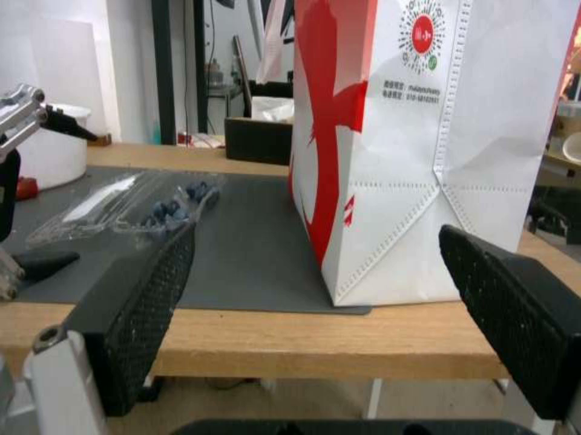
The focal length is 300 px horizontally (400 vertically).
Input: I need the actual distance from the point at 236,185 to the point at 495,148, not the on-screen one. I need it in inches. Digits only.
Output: 17.1
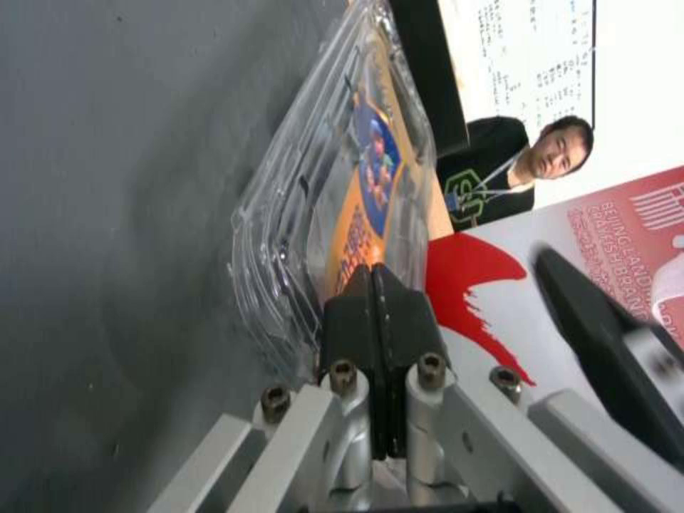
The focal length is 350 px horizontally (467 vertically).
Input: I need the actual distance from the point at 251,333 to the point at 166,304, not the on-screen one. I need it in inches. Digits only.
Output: 1.8
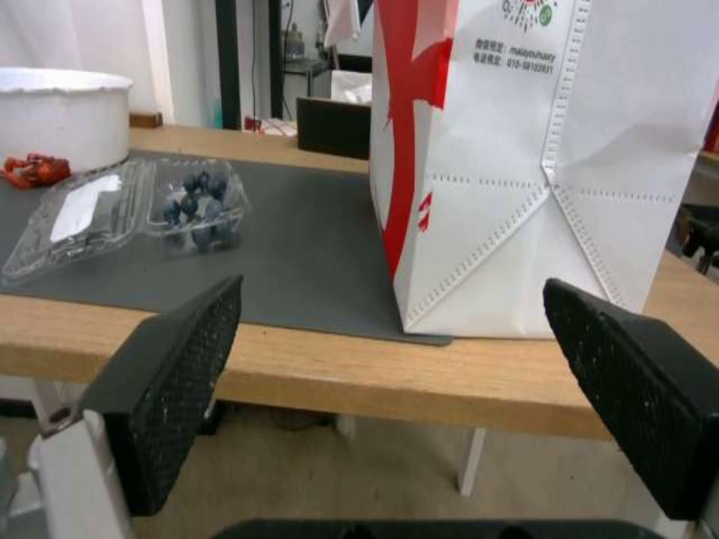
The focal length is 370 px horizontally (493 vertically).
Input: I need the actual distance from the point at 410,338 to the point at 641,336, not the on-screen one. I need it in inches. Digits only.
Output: 8.1
